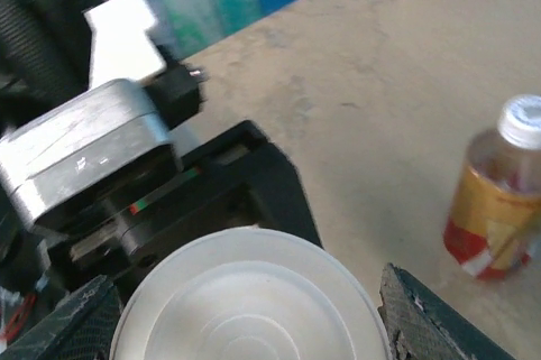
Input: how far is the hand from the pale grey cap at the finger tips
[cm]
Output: 1.0
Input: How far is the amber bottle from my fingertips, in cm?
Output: 26.1
